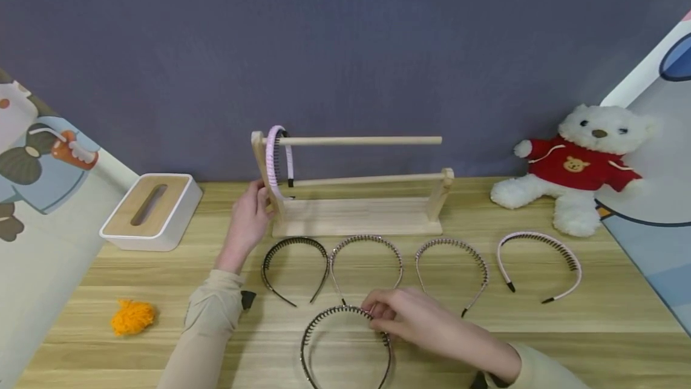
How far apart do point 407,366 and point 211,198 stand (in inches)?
20.67

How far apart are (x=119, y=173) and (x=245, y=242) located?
0.41 meters

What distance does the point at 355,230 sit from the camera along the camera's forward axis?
0.56m

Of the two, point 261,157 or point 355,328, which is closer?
point 261,157

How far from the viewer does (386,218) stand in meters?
0.58

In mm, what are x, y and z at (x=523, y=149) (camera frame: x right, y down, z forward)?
(368, -102, 608)

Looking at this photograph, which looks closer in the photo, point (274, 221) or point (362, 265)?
point (362, 265)

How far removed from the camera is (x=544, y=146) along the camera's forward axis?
1.954 ft

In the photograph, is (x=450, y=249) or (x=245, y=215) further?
(x=450, y=249)

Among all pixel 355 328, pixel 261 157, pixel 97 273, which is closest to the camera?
pixel 261 157

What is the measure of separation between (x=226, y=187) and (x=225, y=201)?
4.7 centimetres

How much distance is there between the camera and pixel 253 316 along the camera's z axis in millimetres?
457

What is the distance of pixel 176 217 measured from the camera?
54.0cm

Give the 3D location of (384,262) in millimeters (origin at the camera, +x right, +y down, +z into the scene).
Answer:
(70, 138, 514)

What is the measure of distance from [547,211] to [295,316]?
551 mm

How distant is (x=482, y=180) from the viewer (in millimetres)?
667

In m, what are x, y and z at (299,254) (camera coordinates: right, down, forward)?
(-0.088, 0.126, 0.529)

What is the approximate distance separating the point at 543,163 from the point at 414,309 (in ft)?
1.60

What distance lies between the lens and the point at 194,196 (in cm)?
60.1

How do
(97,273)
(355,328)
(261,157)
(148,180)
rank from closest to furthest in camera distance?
1. (261,157)
2. (355,328)
3. (97,273)
4. (148,180)

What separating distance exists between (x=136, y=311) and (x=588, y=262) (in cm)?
77.8

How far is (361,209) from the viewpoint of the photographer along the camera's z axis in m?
0.60

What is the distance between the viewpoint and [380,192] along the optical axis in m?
0.63
